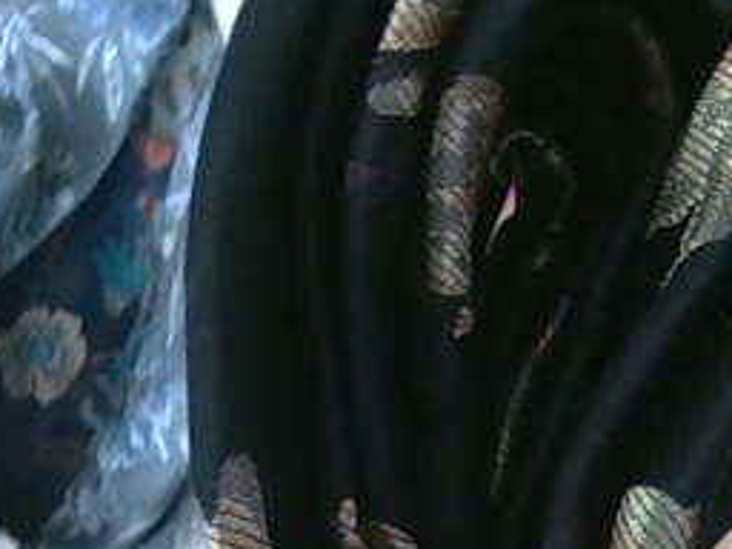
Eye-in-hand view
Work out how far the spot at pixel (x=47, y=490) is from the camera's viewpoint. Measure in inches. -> 13.3 in, roughly.
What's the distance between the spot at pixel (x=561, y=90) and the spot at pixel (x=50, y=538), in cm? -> About 26.8 cm apart.
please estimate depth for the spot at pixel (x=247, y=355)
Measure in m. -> About 0.090 m from the camera.
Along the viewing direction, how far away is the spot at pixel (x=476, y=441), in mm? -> 95 mm.
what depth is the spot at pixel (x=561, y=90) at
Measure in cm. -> 10.6 cm from the camera.
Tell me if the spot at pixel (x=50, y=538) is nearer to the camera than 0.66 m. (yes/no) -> yes
